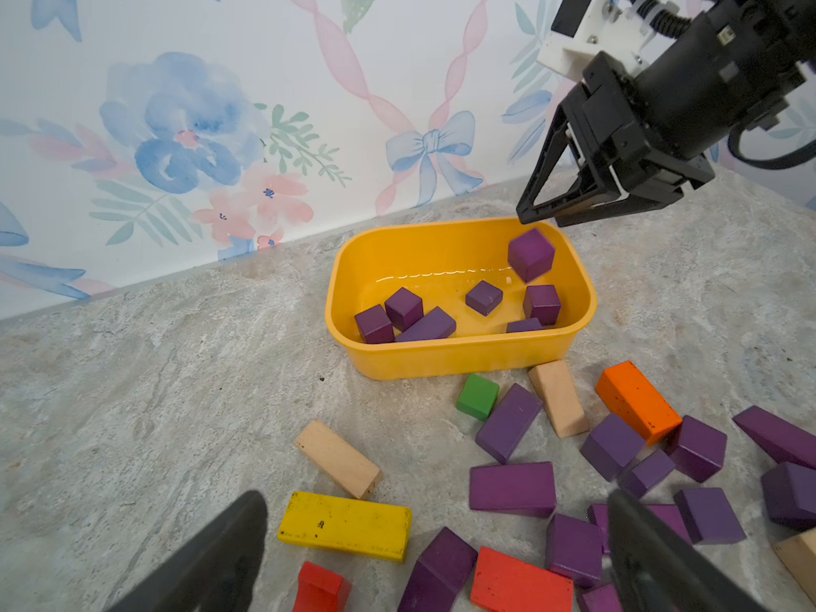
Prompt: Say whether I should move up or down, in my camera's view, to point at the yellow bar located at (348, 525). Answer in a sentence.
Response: In the gripper's camera frame, the direction toward the yellow bar located at (348, 525) is down.

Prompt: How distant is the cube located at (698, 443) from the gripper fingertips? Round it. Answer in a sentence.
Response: Distance from the claw tips to the cube located at (698, 443) is estimated at 26 cm.

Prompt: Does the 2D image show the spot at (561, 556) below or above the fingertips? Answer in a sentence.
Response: In the 2D image, the spot at (561, 556) is below the fingertips.

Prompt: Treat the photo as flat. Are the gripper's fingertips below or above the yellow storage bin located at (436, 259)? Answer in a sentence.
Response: In the photo, the gripper's fingertips are below the yellow storage bin located at (436, 259).

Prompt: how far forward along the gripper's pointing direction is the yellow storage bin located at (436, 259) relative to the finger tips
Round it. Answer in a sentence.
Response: Along the tool axis, the yellow storage bin located at (436, 259) sits beyond the tool tip by 33 cm.

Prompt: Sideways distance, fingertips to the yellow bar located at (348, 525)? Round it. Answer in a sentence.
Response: The left-right offset of the yellow bar located at (348, 525) with respect to the end effector is 6 cm to the left.

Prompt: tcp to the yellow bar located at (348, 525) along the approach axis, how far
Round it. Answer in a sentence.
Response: Moving straight along its axis, the tool tip reaches the level of the yellow bar located at (348, 525) after 9 cm.

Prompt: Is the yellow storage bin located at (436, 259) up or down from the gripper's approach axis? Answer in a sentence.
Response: In the gripper frame, the vertical direction toward the yellow storage bin located at (436, 259) is down.

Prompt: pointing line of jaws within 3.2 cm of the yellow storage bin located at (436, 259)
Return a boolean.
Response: False

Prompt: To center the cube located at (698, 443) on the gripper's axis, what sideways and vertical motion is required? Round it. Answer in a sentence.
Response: The alignment correction needed for the cube located at (698, 443) in gripper coordinates is 19 cm to the right and 12 cm down.

